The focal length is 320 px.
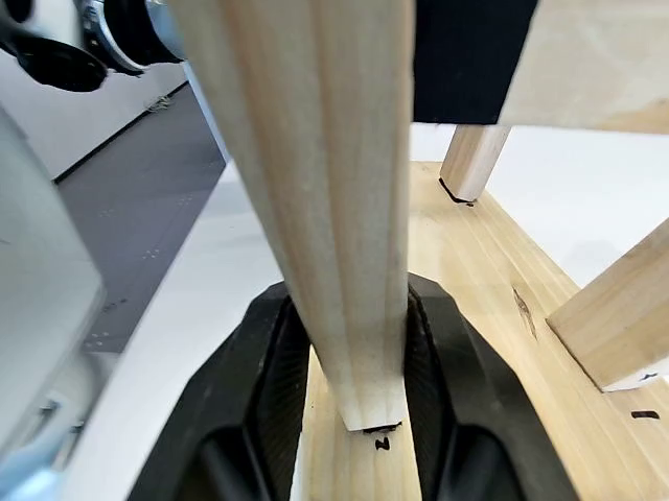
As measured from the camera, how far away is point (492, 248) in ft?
0.717

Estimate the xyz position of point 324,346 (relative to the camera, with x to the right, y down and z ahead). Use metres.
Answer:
(-0.005, 0.019, 0.073)

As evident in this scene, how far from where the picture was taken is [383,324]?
68mm

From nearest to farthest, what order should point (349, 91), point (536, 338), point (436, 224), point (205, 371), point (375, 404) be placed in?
point (349, 91), point (205, 371), point (375, 404), point (536, 338), point (436, 224)

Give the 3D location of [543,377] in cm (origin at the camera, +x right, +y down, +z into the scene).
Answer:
(8.7, 5.0, 14.1)

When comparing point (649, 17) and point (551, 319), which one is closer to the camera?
point (649, 17)

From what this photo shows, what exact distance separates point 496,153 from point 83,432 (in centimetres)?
31.2

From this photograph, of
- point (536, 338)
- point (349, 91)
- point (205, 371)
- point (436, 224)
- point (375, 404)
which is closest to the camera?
point (349, 91)

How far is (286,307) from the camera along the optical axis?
2.91 inches

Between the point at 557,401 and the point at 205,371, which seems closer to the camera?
the point at 205,371

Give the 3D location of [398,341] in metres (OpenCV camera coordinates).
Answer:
(0.012, 0.018, 0.074)

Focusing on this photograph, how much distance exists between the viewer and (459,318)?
6.8 cm

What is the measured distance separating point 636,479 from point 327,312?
0.134 meters

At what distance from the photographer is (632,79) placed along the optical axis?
0.057 metres

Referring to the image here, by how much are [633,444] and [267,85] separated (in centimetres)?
17.0

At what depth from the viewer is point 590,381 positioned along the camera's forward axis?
13.9 centimetres

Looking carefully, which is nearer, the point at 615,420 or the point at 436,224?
the point at 615,420

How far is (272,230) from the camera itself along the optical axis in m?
0.054

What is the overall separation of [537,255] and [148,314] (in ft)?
0.904

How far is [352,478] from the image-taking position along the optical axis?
11.3cm

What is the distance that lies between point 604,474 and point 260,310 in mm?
136

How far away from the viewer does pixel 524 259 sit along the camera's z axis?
8.20 inches
